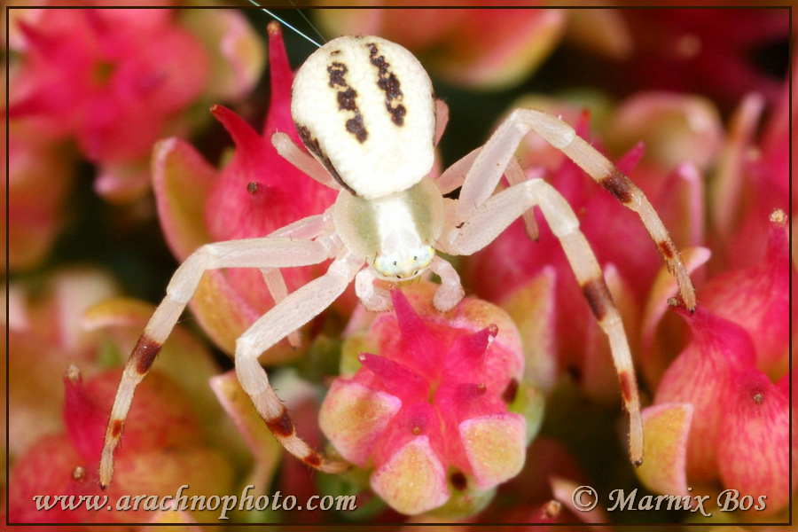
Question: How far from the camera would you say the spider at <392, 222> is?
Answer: The estimated depth of the spider at <392, 222> from the camera is 4.0 cm.

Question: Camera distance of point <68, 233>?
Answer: Relative to the camera, point <68, 233> sits at a depth of 4.8 cm.

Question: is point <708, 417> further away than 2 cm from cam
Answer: yes

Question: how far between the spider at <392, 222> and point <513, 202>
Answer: The 3D distance between the spider at <392, 222> and point <513, 202> comes to 0.4 cm.

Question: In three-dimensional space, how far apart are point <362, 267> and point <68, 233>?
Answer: From point <362, 267> to point <68, 233> it is 1.3 cm.

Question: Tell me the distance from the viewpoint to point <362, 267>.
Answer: The depth of point <362, 267> is 4.0 cm.

